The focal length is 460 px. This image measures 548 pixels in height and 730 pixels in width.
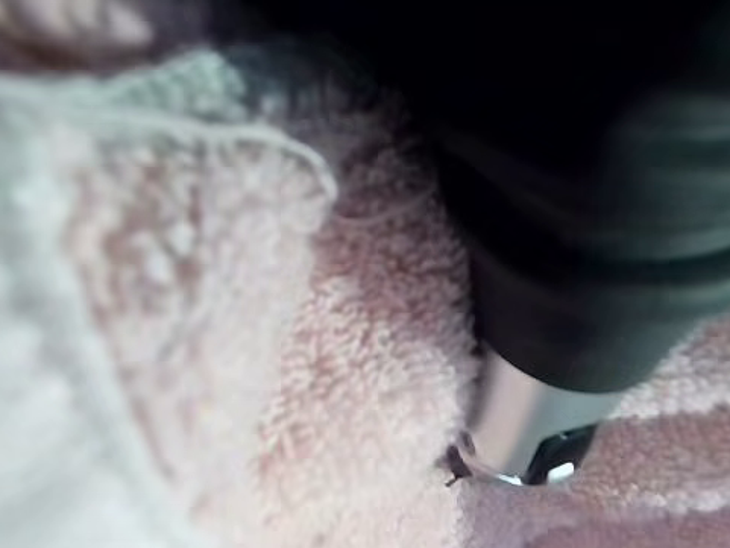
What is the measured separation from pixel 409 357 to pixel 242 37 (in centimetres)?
5.6

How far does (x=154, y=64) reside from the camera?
0.210 feet

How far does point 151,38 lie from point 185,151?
0.052 feet

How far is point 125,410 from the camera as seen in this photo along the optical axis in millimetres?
66

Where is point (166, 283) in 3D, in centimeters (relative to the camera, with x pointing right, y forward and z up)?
(-2.8, 6.7, -0.1)

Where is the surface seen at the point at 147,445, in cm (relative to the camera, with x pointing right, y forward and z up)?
(-3.1, 6.9, -2.4)

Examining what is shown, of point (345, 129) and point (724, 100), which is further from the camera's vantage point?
point (345, 129)

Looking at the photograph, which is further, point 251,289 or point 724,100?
point 251,289

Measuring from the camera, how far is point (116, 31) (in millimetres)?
62

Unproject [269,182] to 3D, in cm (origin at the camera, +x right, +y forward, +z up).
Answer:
(-1.4, 7.0, 1.4)

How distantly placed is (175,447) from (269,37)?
0.205ft

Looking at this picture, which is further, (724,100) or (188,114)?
(188,114)

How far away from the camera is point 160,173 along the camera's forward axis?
0.212ft

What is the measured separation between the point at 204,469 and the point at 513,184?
63 millimetres

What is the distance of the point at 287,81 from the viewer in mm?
68

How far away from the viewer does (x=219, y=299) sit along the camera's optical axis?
0.07 meters

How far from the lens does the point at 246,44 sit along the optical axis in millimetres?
67

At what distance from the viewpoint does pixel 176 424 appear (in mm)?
70

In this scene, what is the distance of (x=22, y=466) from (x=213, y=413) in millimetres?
23

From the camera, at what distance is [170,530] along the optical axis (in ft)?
0.24
